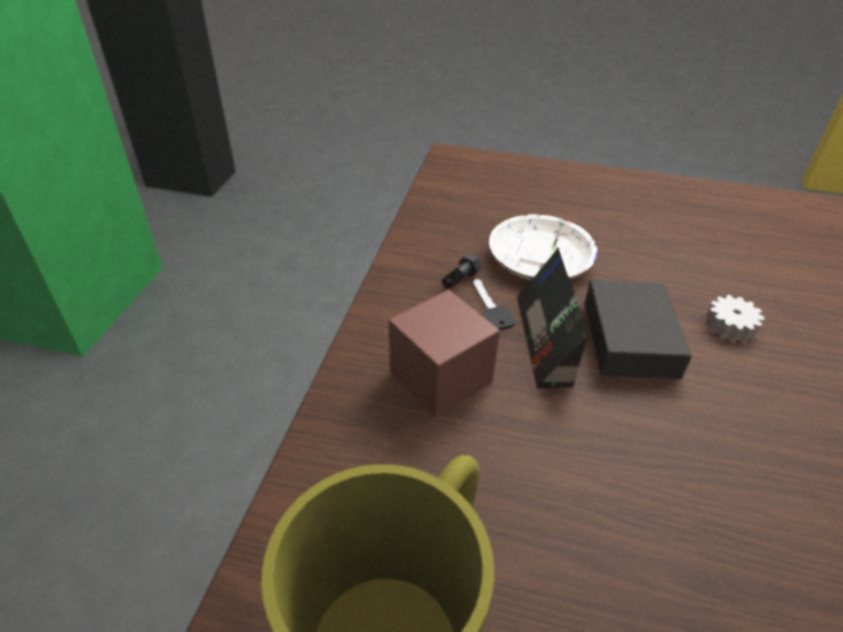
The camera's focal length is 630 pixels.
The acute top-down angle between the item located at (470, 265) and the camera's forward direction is 38 deg.
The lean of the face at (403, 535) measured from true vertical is 3 deg.
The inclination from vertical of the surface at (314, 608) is 7 deg.
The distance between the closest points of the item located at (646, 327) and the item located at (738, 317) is 0.031 m.
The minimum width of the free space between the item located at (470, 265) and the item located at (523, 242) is 0.013 m.
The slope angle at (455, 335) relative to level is 0 deg.
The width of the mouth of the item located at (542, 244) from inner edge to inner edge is 0.077 m.
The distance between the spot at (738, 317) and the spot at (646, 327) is 0.075 m.
